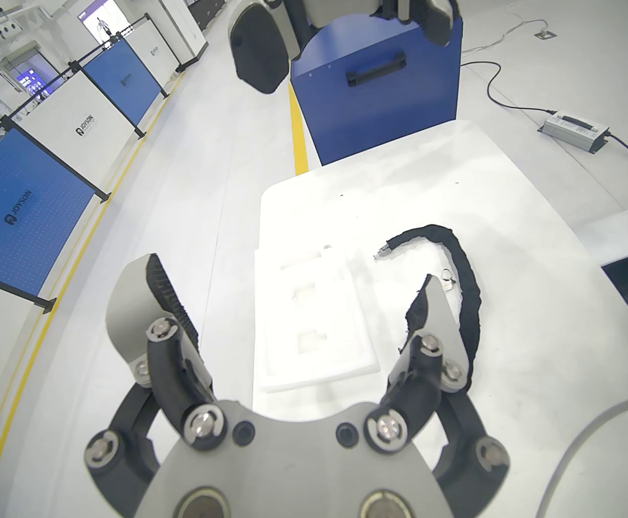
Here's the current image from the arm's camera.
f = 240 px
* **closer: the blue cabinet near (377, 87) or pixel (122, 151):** The blue cabinet near (377, 87)
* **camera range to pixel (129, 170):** 3.04 m
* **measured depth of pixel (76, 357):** 1.48 m
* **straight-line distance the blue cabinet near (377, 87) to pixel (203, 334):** 1.29 m
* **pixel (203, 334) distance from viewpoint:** 1.25 m
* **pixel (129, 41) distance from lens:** 3.60 m
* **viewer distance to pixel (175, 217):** 1.99 m
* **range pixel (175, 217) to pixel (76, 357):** 1.25 m
